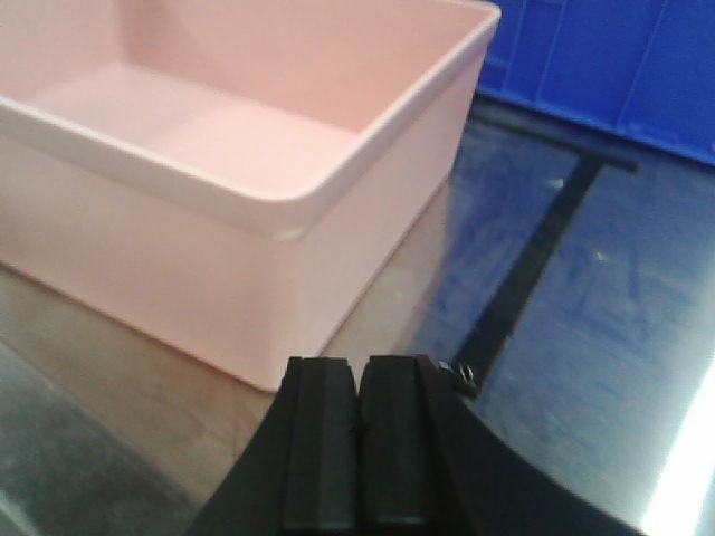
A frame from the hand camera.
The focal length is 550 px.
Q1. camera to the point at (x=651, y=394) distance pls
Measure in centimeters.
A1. 24 centimeters

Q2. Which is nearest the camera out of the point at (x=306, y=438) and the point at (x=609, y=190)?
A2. the point at (x=306, y=438)

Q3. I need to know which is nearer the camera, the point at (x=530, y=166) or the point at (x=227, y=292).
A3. the point at (x=227, y=292)

